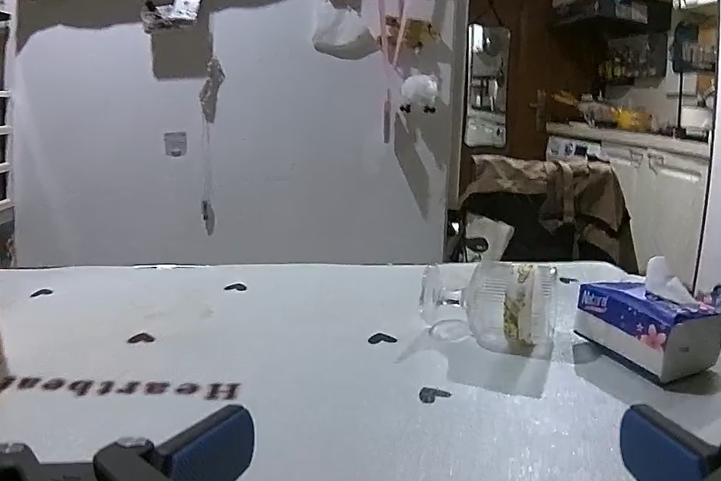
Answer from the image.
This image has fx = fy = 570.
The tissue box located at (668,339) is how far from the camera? Depth: 0.437 m.
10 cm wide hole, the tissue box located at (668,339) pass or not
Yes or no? yes
